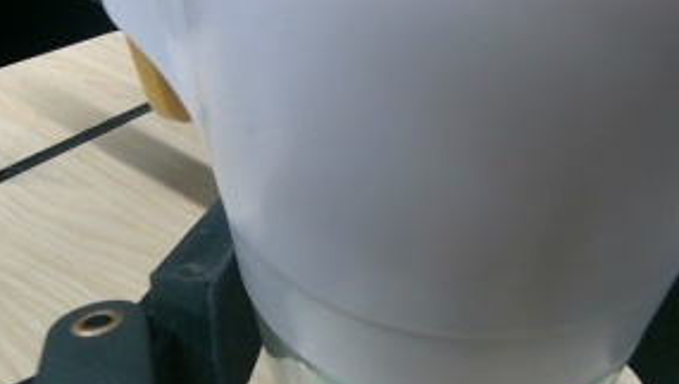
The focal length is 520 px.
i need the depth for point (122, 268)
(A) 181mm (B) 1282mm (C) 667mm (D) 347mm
D
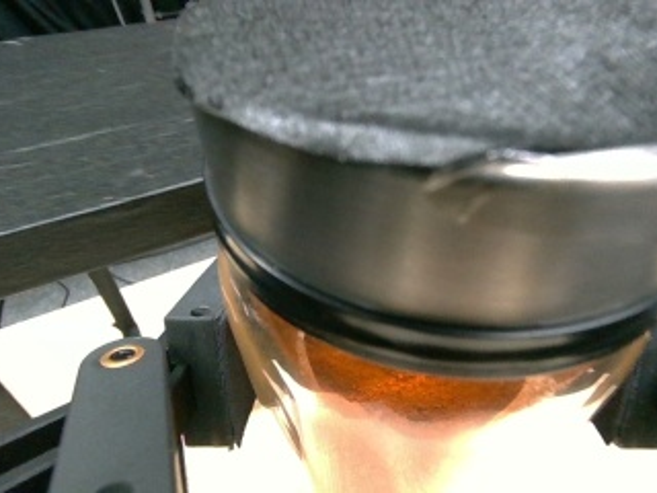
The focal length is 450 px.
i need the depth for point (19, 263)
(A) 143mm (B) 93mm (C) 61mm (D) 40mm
B
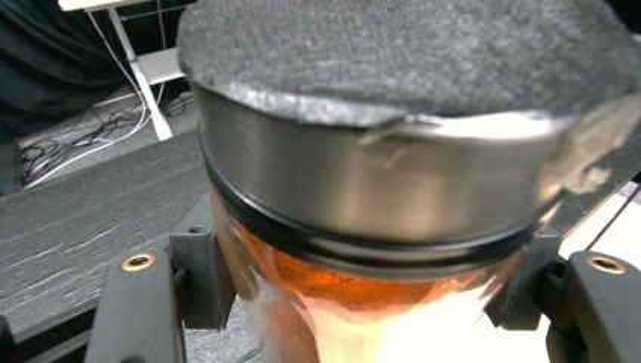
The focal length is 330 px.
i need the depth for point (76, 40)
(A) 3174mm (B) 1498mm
B
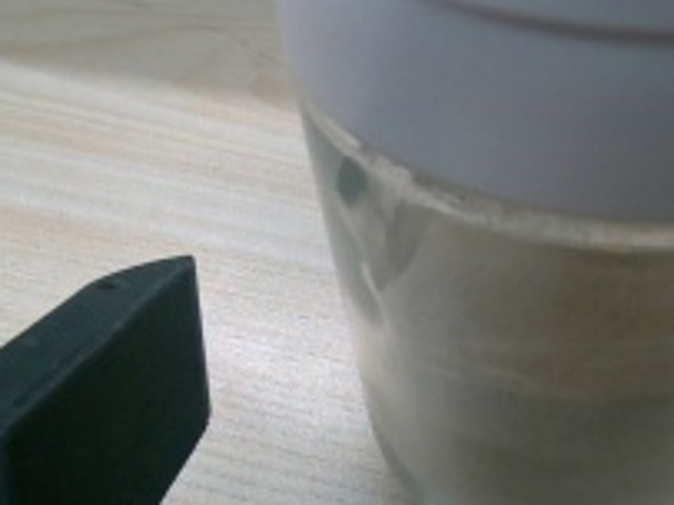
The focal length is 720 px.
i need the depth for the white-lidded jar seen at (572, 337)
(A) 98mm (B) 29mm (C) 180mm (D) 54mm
D
